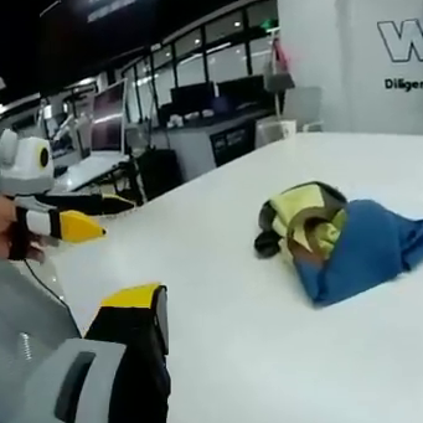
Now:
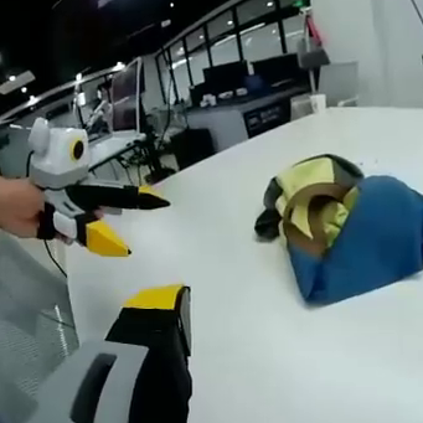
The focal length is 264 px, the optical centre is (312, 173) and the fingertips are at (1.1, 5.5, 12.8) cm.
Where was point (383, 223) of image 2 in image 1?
[369, 238]
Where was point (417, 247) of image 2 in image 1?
[397, 255]
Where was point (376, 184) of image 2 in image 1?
[360, 207]
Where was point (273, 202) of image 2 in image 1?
[269, 224]
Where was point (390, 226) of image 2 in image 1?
[374, 240]
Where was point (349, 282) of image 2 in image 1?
[345, 285]
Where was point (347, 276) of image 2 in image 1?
[343, 280]
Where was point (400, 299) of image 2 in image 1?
[388, 299]
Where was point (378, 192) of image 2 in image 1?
[362, 213]
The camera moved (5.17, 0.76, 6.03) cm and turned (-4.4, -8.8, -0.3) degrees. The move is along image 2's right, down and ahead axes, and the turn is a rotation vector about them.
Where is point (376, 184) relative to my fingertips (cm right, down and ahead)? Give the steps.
Same point in image 1: (360, 207)
Lens distortion: small
Without the rotation = (360, 207) rotated by (4.4, 8.8, 0.3) degrees = (403, 188)
Shift in x = 403 - 376 = 27 px
Pixels from centre = 403 - 312 = 91 px
Depth = (focal length · move right - pixels from centre · move ahead) / shift = (264 · 5.17 - 91 · 6.03) / 27 = (1364.88 - 548.73) / 27 = 816.15 / 27 = 30.2 cm
Right of the camera = (x - centre x) · depth / focal length = (376 - 312) · 30.2 / 264 = 7.3 cm
Down from the camera = (y - centre y) · depth / focal length = (184 - 173) · 30.2 / 264 = 1.3 cm
Offset = (right, down, depth) - fingertips = (7.3, 1.3, 30.2) - (1.1, 5.5, 12.8) = (6.2, -4.2, 17.4) cm
If I closed now, would that point be between the fingertips? no
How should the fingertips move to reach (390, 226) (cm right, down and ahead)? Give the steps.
Same point in image 1: (374, 240)
Lens distortion: small
Without the rotation = (374, 240) rotated by (4.4, 8.8, 0.3) degrees = (417, 222)
Shift in x = 417 - 390 = 27 px
Pixels from centre = 417 - 312 = 105 px
Depth = (focal length · move right - pixels from centre · move ahead) / shift = (264 · 5.17 - 105 · 6.03) / 27 = (1364.88 - 633.15) / 27 = 731.73 / 27 = 27.1 cm
Right of the camera ≈ 8.4 cm
Down from the camera ≈ 5.7 cm
Offset = (right, down, depth) - fingertips = (8.4, 5.7, 27.1) - (1.1, 5.5, 12.8) = (7.3, 0.2, 14.3) cm
If I closed now, would that point be between the fingertips? no
